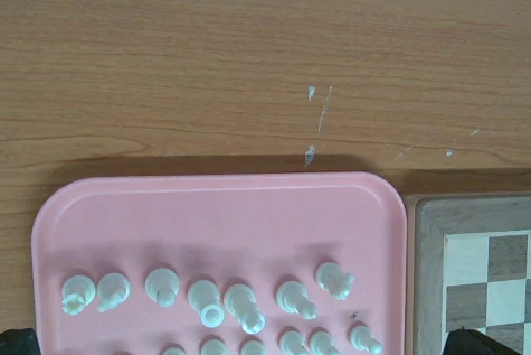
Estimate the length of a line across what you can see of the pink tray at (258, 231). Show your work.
Physical span ≈ 22.1 cm
Edges: (37, 319), (403, 319)
Apparent span = 403 − 37 = 366 px
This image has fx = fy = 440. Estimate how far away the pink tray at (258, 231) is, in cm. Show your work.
Depth = focal length × physical span / apparent span = 440 × 22.1 / 366 = 26.6 cm
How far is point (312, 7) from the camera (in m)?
0.265
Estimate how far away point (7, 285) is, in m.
0.239
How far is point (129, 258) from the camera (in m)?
0.250
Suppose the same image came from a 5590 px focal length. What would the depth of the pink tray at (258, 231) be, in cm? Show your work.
Depth = focal length × physical span / apparent span = 5590 × 22.1 / 366 = 337.5 cm
